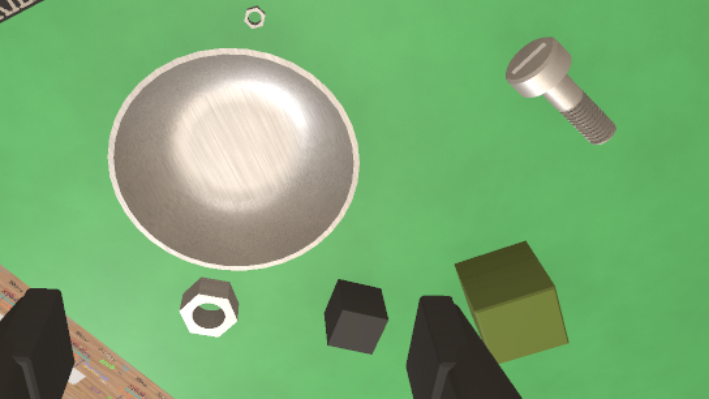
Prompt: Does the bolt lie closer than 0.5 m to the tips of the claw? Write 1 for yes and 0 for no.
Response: 1

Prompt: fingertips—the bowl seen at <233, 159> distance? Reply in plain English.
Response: 0.231 m, roughly.

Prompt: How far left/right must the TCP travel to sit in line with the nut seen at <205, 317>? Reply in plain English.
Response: Just about 0.042 m to the left.

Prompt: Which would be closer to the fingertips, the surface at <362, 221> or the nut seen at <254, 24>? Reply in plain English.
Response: The nut seen at <254, 24> is the nearer one.

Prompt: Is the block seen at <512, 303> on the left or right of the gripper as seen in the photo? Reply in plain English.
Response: The block seen at <512, 303>? right.

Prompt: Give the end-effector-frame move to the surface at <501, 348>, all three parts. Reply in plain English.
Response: 0.137 m to the right, 0.190 m down and 0.166 m forward in the hand's frame.

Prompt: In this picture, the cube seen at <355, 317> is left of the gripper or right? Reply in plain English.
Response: Pretty sure it's right.

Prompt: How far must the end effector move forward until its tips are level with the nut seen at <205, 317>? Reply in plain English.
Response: Close to 0.205 m.

